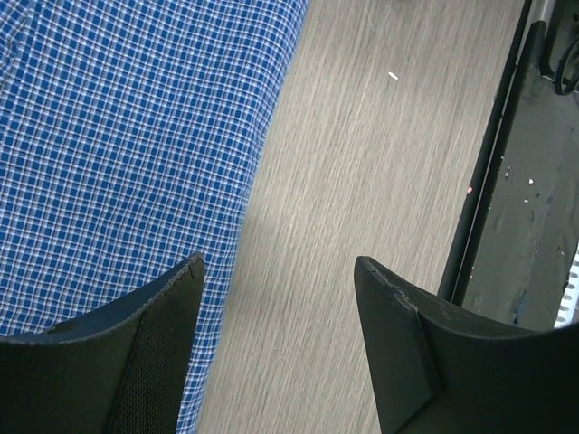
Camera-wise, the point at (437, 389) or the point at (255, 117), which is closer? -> The point at (437, 389).
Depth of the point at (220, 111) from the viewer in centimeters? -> 21.9 cm.
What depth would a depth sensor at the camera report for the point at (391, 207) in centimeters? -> 28.2 cm.
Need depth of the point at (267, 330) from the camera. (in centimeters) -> 26.4 cm.
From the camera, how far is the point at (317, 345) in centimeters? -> 27.6 cm.
